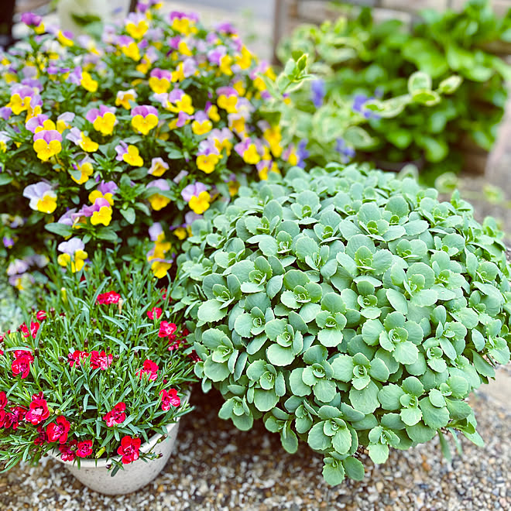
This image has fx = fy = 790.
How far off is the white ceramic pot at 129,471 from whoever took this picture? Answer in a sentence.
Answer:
The white ceramic pot at 129,471 lies at roughly 95.4 centimeters from the camera.
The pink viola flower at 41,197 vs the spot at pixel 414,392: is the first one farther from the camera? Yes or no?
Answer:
yes
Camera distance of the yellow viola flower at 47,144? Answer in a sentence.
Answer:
The yellow viola flower at 47,144 sits 101.2 centimeters from the camera.
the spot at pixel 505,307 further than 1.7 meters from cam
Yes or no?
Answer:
no
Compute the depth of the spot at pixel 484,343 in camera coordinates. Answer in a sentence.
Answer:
The camera sees the spot at pixel 484,343 at a depth of 90.6 centimeters.
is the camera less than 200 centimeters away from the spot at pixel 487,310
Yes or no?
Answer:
yes
